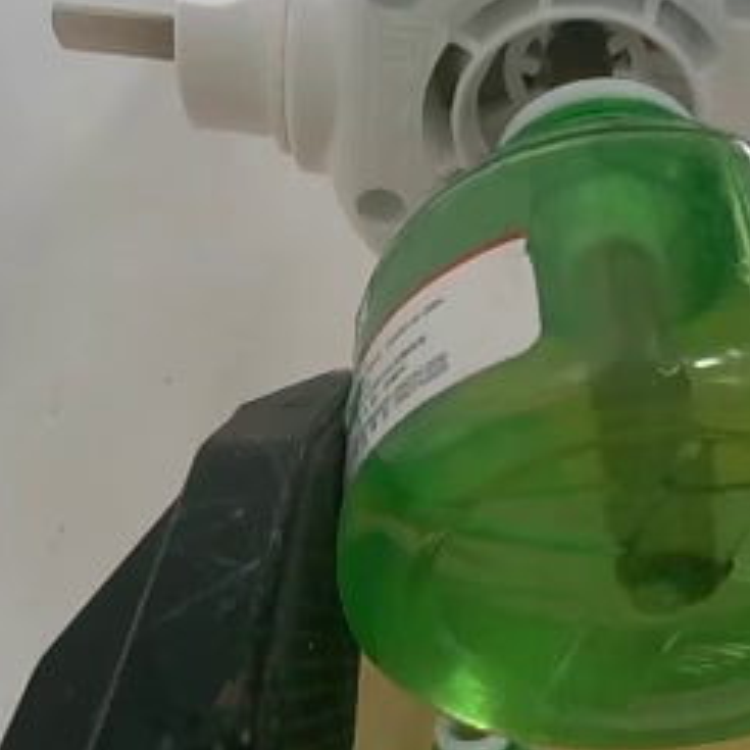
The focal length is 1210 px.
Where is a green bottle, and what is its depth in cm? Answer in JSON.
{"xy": [662, 494], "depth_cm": 7.3}
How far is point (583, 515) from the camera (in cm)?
7.4
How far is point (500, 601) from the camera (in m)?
0.077
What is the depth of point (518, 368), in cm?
7.1
